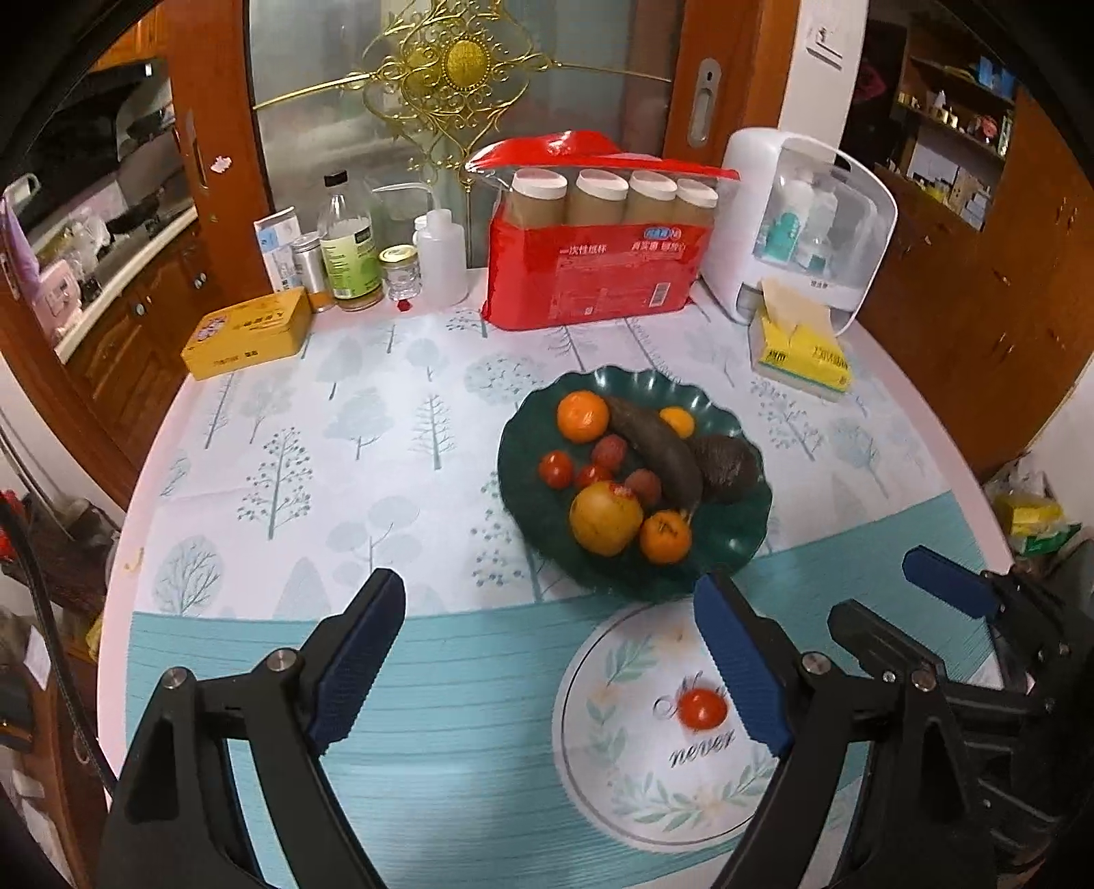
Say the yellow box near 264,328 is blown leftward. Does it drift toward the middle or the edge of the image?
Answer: the edge
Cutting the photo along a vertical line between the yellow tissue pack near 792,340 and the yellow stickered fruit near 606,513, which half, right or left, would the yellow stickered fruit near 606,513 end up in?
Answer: left
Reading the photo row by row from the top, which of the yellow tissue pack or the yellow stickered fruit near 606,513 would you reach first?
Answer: the yellow tissue pack
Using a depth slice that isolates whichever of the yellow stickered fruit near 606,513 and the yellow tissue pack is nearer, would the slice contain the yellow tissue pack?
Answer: no
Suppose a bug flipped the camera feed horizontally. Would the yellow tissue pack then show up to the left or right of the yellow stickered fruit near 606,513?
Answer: left
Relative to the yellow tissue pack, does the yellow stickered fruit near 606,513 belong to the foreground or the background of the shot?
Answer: the foreground
